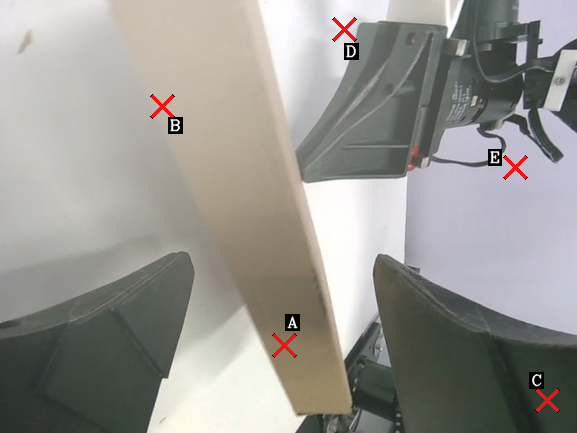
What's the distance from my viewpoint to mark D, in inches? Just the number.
13.5

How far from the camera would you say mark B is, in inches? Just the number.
3.8

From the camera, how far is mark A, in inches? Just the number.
5.9

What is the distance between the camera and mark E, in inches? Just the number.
22.0

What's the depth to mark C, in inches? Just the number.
2.0

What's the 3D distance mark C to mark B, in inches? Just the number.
4.1

